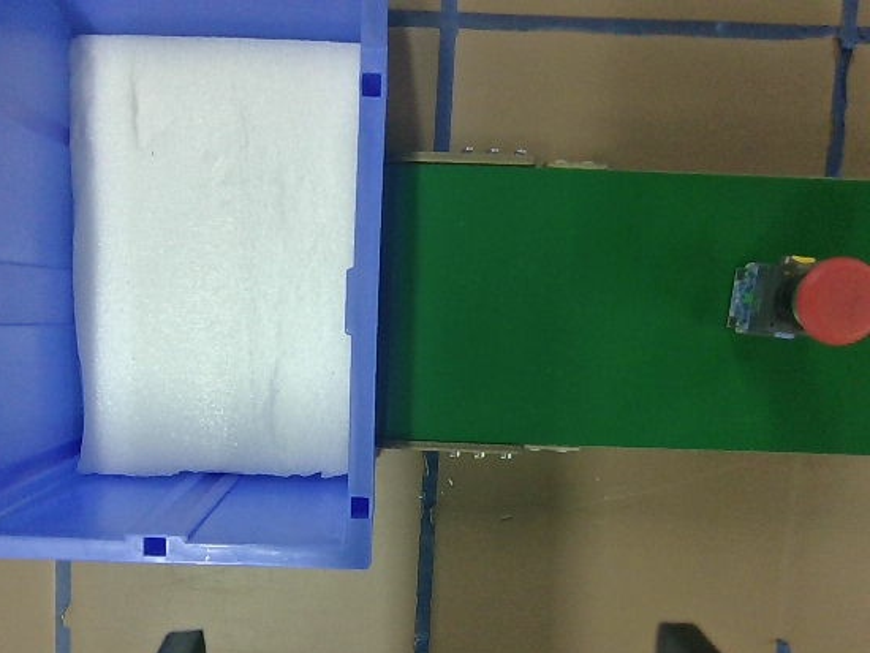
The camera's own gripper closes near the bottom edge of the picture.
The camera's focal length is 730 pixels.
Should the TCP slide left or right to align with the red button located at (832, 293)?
right

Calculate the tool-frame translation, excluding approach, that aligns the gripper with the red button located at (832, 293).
right 18.6 cm, up 7.8 cm

